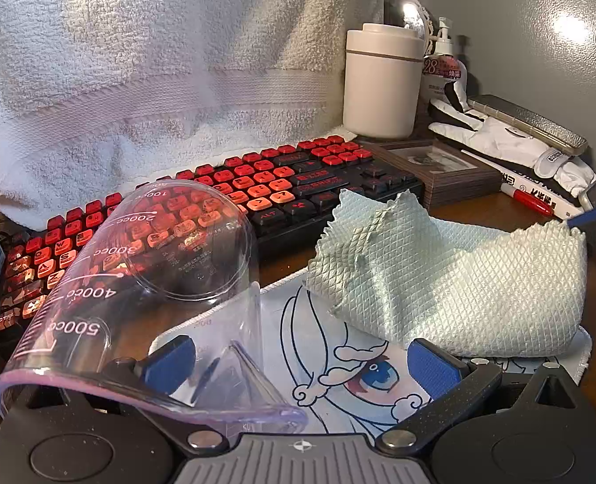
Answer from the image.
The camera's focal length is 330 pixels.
Does the spot at column 151, row 428 fall at a range of less than 0.03 meters from the camera? (Y/N) N
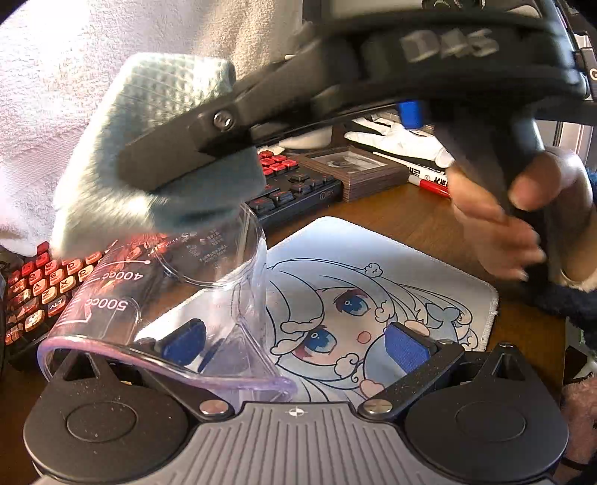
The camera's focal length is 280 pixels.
Does the spot at column 300, row 476 fall at a range of less than 0.02 meters from the camera? (Y/N) N
